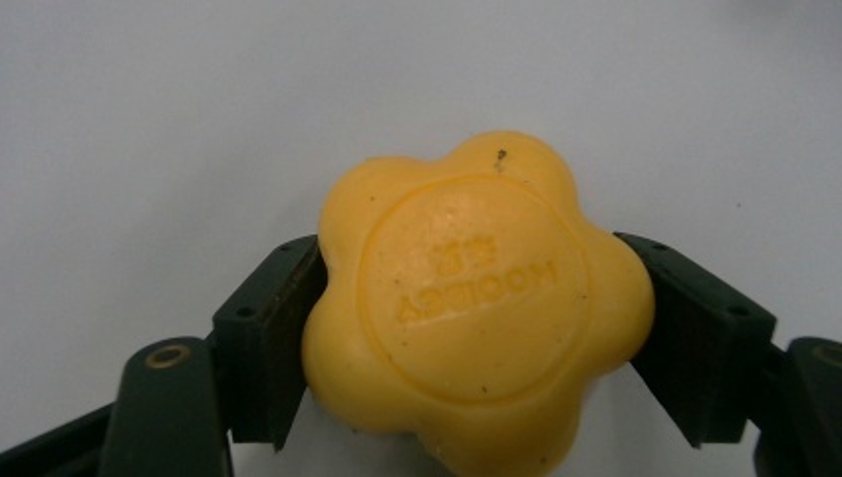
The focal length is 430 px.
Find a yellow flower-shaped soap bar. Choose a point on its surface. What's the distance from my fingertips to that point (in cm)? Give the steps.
Where the fingertips would meet: pixel (457, 267), depth ~ 11.4 cm
Yellow flower-shaped soap bar: pixel (487, 305), depth ~ 6.3 cm
Ahead = object depth - fingertip depth = 6.3 - 11.4 = -5.1 cm
Right of the fingertips ~ 0.0 cm
Down from the fingertips ~ 0.2 cm
Straight-line distance = sqrt(ahead**2 + right**2 + down**2) = sqrt((-5.1)**2 + 0.0**2 + 0.2**2) = 5.1 cm
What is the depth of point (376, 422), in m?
0.06
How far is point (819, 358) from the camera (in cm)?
6.0
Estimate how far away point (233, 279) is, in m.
0.11
